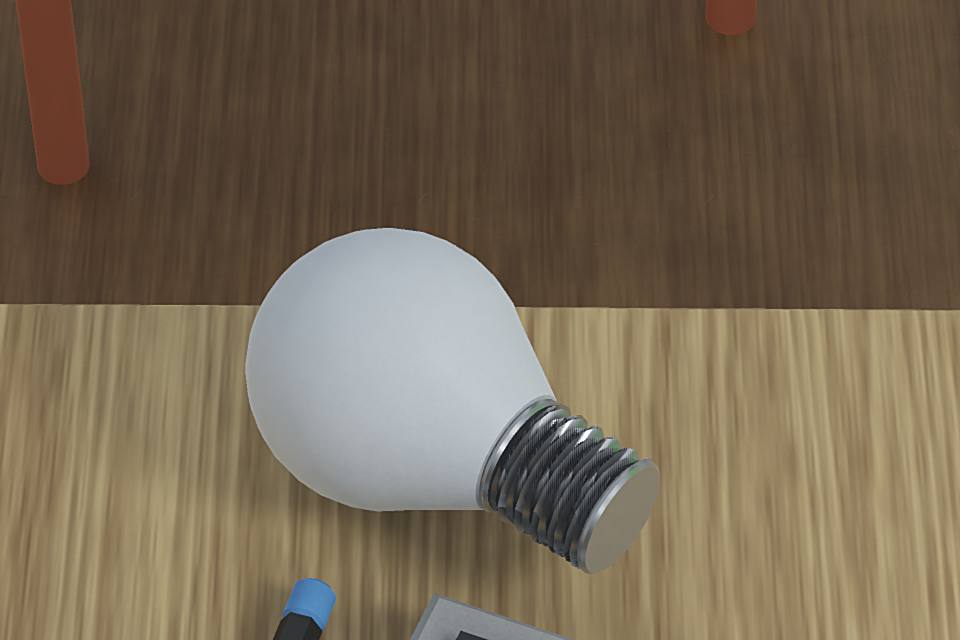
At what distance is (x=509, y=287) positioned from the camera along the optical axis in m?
1.963

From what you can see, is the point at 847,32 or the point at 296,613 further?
the point at 847,32

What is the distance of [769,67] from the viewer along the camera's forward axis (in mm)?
2065

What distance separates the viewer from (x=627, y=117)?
80.33 inches

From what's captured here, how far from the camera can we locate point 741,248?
1980mm

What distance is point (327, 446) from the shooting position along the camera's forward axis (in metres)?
0.724

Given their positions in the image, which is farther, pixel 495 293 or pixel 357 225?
pixel 357 225

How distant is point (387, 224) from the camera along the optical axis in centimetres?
199.0

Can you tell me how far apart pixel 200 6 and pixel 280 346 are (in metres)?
1.383

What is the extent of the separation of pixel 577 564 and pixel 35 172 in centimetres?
132.1

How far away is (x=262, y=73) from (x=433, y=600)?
1.350 m

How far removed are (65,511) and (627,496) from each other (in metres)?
0.119

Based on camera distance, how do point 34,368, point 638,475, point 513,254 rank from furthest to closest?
point 513,254, point 34,368, point 638,475

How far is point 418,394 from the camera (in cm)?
71.8

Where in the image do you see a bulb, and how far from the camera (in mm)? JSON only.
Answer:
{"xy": [432, 398], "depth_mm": 718}

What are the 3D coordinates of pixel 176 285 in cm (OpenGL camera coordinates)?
(-15.9, 1.8, -196.3)

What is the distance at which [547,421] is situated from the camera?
0.724 metres

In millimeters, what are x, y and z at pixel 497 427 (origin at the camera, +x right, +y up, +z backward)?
(3, -21, -720)
